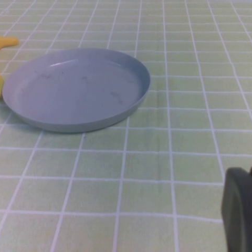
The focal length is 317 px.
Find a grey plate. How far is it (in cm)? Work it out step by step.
Location: (76, 86)
Endpoints: (2, 90), (147, 90)
Span in the image = 147 - 2 = 145 px
Physical span ≈ 18.5 cm
Distance = focal length × physical span / span in the image = 317 × 18.5 / 145 = 40.4 cm
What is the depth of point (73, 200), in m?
0.294
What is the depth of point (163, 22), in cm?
61.5
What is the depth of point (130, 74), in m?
0.457
